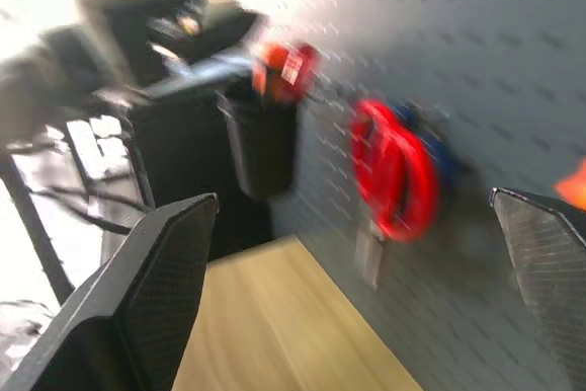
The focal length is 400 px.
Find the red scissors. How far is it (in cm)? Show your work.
Position in the image: (397, 175)
Endpoints: (377, 100), (412, 239)
Apparent span = √((412 - 377)² + (239 - 100)²) = 143 px
True span ≈ 9.8 cm
Distance from the camera = focal length × true span / apparent span = 400 × 9.8 / 143 = 27.4 cm
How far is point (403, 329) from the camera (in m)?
0.369
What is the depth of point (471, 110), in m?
0.227
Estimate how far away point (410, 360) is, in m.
0.372
